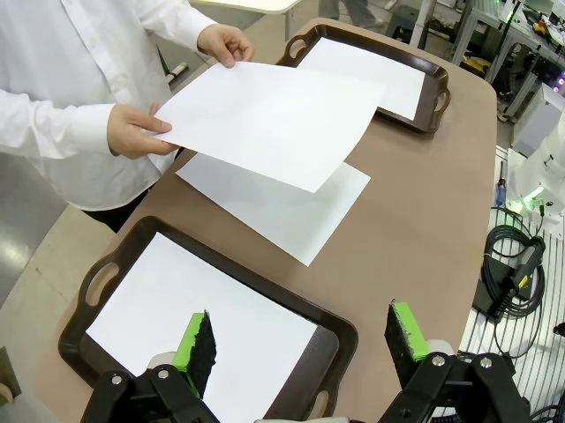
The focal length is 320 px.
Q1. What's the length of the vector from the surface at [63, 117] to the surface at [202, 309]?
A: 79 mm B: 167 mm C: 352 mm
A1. C

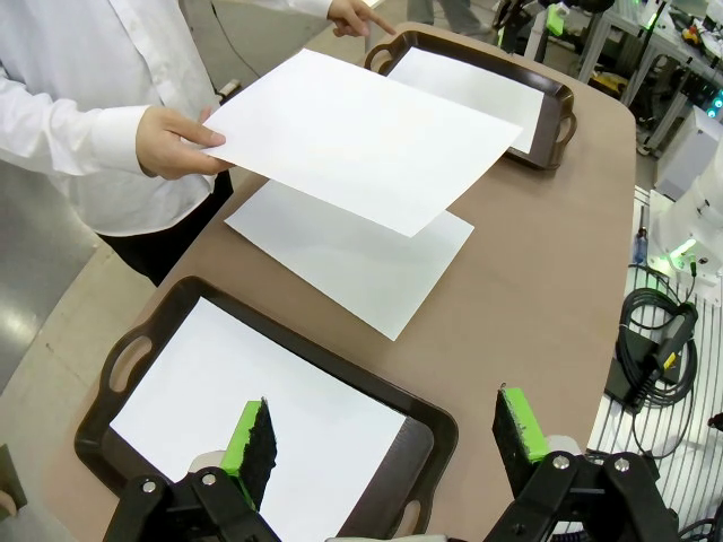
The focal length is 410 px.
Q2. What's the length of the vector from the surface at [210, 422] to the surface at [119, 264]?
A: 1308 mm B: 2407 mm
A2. A

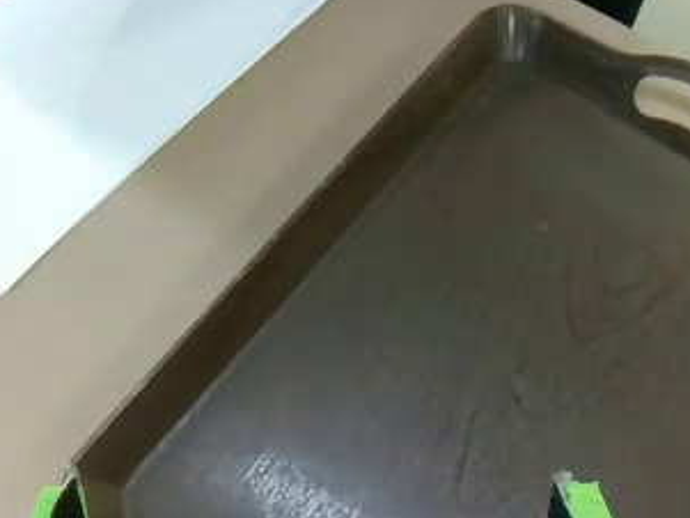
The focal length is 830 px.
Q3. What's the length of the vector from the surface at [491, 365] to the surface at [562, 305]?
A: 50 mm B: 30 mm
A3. A

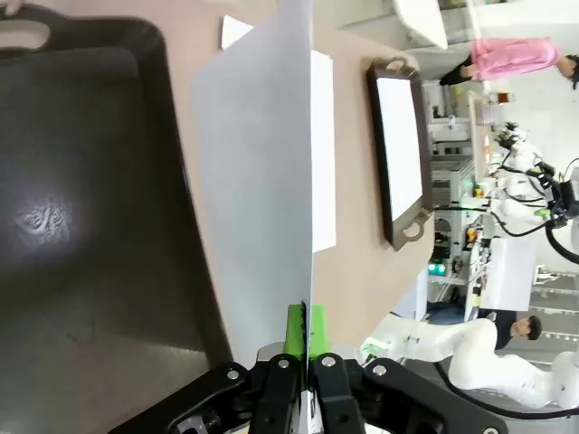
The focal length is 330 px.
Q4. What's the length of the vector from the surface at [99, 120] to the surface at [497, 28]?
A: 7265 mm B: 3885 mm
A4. B

